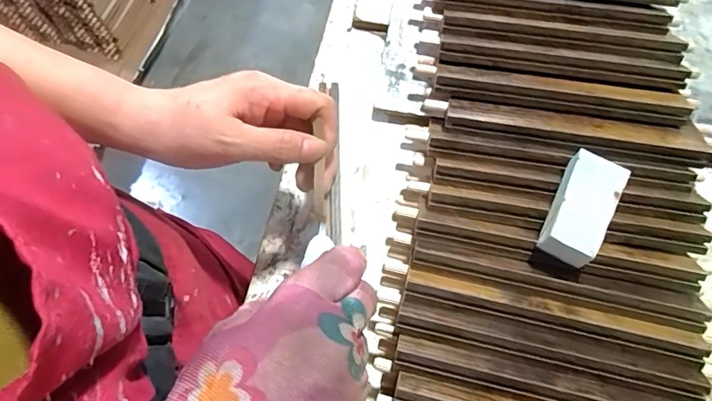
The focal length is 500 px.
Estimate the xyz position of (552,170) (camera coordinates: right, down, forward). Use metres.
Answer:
(0.139, -0.021, 0.351)

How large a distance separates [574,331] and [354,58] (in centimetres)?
30.0

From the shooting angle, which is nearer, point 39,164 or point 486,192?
point 39,164

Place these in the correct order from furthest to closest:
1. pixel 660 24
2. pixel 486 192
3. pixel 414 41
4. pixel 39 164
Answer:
pixel 414 41 → pixel 660 24 → pixel 486 192 → pixel 39 164

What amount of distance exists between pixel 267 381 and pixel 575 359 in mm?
196

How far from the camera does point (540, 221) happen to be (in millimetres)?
335

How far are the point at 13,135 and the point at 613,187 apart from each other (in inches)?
12.40

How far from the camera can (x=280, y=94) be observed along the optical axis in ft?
0.95

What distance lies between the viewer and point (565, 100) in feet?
1.21

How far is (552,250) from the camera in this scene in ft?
1.03

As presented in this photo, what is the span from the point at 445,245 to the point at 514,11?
0.674 ft

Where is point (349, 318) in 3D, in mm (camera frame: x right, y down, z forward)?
(-3, 53, 223)

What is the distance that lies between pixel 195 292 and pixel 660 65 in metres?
0.36

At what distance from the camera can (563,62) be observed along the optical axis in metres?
0.38

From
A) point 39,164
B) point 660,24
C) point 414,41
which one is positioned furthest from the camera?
point 414,41

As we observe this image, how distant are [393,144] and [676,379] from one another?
0.832ft

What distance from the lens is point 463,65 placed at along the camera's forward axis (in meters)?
0.39

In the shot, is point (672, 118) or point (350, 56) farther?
point (350, 56)

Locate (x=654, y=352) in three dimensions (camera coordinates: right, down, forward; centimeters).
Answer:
(18.0, 9.2, 30.0)

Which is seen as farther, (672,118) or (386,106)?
(386,106)

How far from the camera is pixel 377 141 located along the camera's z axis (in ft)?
1.39

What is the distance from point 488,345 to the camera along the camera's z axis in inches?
11.90

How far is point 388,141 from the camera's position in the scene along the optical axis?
1.388 feet
